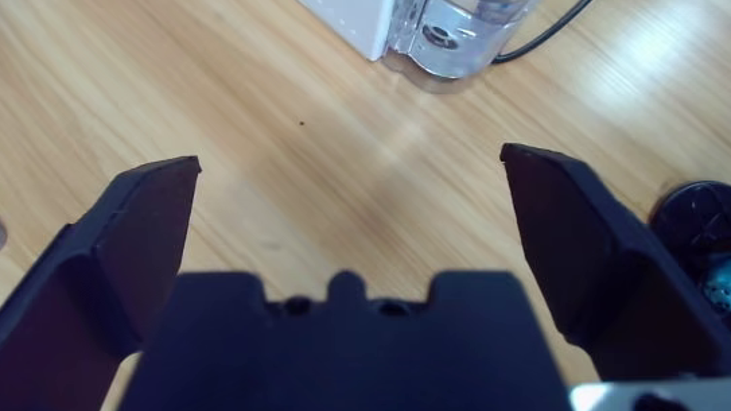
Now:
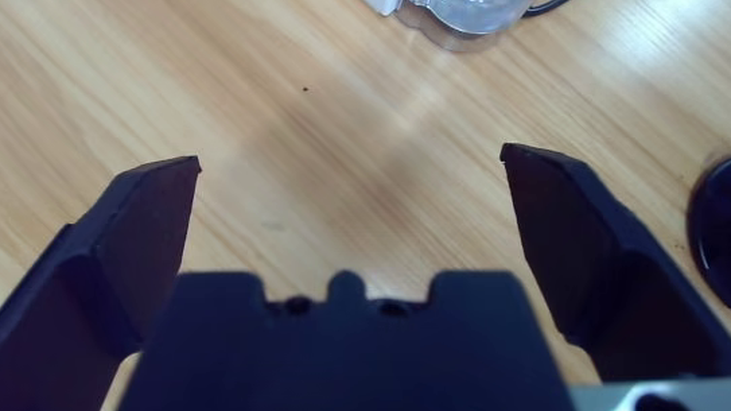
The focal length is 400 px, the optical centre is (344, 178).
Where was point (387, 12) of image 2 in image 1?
[374, 58]
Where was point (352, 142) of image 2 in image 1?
[343, 170]
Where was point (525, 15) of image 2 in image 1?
[494, 62]
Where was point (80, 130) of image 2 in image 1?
[97, 158]
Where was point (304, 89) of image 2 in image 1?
[301, 123]
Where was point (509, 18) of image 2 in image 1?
[479, 64]
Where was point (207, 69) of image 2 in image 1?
[215, 105]
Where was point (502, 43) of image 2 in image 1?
[476, 86]
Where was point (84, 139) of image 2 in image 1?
[100, 166]
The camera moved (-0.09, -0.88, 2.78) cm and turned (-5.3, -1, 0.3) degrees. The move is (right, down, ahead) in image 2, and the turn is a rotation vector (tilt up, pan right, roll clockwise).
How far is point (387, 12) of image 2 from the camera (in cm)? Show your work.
Match in image 1: (374, 58)
Lens distortion: small
Corrected for the turn = (374, 58) rotated by (5.3, 1, -0.3) degrees = (381, 16)
Parallax in x = 381 − 387 = -6 px, too small to triangulate
Depth ≈ 26.9 cm
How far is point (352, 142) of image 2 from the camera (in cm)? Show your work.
Match in image 1: (343, 170)
Lens distortion: small
Corrected for the turn = (343, 170) rotated by (5.3, 1, -0.3) degrees = (350, 133)
Parallax in y = 133 − 142 = -9 px, too small to triangulate
Depth ≈ 26.0 cm
